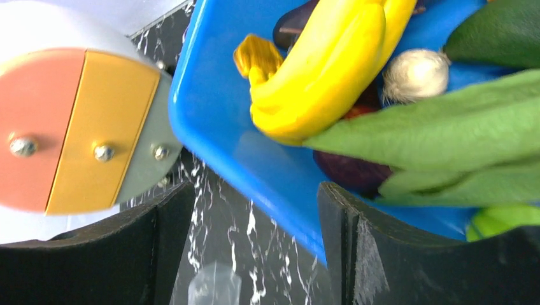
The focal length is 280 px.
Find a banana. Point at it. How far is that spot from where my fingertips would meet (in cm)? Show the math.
Where the fingertips would meet: pixel (255, 187), depth ≈ 14.9 cm
Banana: pixel (325, 63), depth ≈ 17.0 cm
Forward = object depth − fingertip depth = 17.0 − 14.9 = 2.1 cm
Right of the fingertips ≈ 4.2 cm
Down from the fingertips ≈ -7.4 cm
Straight-line distance = √(forward² + right² + down²) = √(2.1² + 4.2² + (-7.4)²) = 8.8 cm
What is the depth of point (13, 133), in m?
0.27
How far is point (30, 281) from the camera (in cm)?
4.9
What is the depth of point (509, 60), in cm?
17.9
